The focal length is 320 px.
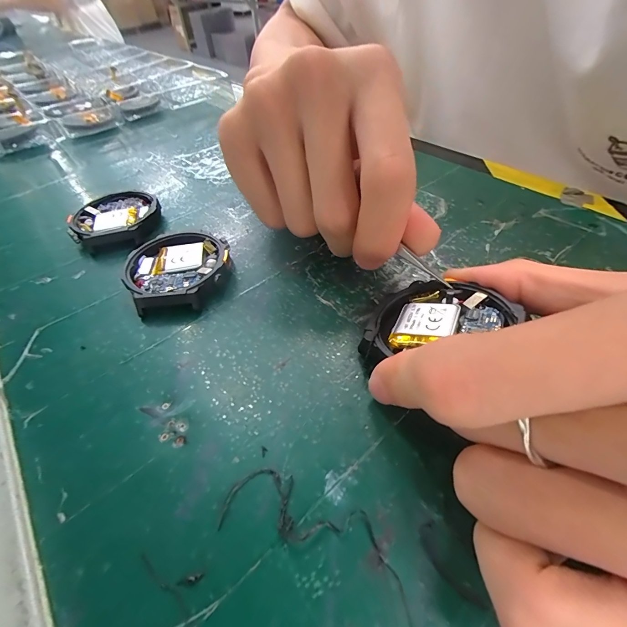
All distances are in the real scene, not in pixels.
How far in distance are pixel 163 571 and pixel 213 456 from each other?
0.030 metres

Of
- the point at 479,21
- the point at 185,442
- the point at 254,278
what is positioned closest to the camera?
the point at 185,442

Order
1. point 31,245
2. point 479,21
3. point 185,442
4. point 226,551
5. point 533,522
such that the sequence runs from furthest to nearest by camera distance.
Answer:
point 479,21, point 31,245, point 185,442, point 226,551, point 533,522

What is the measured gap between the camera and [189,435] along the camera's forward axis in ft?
0.355

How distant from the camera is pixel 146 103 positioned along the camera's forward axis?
33.4cm

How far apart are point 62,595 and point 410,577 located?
88 millimetres

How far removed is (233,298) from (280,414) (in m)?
0.064

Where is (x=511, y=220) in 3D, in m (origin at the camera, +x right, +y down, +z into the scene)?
(0.111, -0.052, 0.181)

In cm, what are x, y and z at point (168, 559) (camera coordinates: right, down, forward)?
(-3.9, 6.6, 8.6)

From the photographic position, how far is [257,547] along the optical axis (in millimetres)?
87

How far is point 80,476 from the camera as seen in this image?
10.1 cm

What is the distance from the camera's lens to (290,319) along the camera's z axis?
0.141 meters

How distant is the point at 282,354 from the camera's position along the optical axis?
128mm

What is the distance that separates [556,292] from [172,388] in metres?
0.138

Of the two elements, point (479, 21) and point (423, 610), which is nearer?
point (423, 610)

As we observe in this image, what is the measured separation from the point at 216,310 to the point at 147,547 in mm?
88

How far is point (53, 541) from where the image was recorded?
9.0cm

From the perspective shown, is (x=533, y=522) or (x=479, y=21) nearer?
(x=533, y=522)

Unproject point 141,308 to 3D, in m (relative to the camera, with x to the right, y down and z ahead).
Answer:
(-0.076, -0.002, 0.142)

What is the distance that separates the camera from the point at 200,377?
12.3 cm

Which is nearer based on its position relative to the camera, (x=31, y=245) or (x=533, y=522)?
(x=533, y=522)

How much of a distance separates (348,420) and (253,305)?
68mm

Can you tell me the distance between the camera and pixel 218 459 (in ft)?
0.337
